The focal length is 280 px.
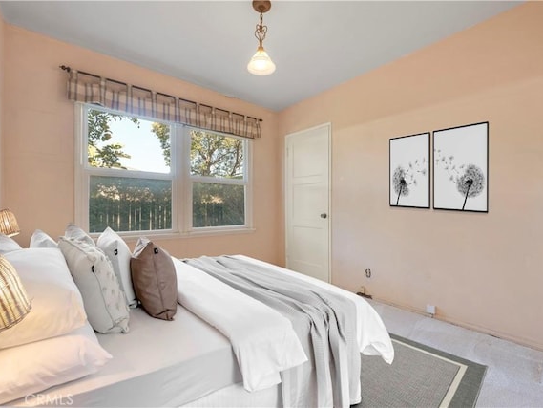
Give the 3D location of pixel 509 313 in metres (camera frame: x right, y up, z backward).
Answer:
(1.93, -0.89, -2.18)

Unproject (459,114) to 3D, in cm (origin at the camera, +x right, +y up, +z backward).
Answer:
(170, 81, -244)

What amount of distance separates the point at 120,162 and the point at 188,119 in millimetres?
924

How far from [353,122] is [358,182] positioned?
2.40 ft

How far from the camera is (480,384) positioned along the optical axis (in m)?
1.65

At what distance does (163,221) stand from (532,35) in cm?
385

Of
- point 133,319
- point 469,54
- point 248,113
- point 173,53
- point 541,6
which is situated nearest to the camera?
point 133,319

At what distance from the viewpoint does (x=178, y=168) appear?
3448mm

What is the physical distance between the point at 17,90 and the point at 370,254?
3.81 m

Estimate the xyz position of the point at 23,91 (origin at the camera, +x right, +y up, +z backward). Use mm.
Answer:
(-2223, 1012, -2530)

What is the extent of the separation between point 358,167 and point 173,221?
2352 millimetres

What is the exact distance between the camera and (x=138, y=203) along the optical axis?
3.19 m

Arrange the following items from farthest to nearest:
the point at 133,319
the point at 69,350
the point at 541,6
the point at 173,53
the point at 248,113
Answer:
1. the point at 248,113
2. the point at 173,53
3. the point at 541,6
4. the point at 133,319
5. the point at 69,350

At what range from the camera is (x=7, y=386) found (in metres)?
0.79

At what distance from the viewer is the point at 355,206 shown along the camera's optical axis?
3317 mm

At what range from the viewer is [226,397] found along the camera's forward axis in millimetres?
1092

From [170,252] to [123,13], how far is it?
7.91 feet

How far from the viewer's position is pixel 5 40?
2.44m

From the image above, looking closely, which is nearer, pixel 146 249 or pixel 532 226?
pixel 146 249

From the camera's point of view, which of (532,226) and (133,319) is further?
(532,226)

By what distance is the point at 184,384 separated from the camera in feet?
3.31

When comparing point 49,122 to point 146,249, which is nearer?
point 146,249

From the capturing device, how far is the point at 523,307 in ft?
6.92
